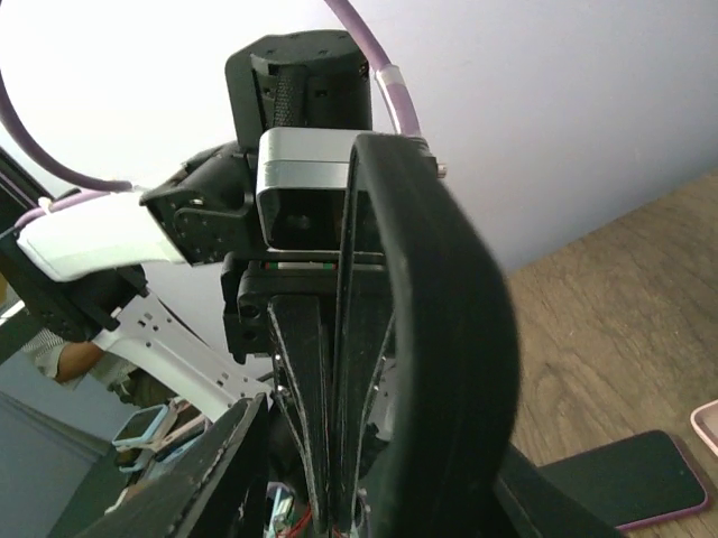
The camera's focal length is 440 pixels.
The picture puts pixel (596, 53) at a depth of 0.60 meters.
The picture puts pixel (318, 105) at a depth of 0.20 meters.
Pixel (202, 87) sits 0.62 meters from the camera.
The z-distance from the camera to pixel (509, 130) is 0.65 meters.
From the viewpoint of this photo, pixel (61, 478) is 2.80 meters away.
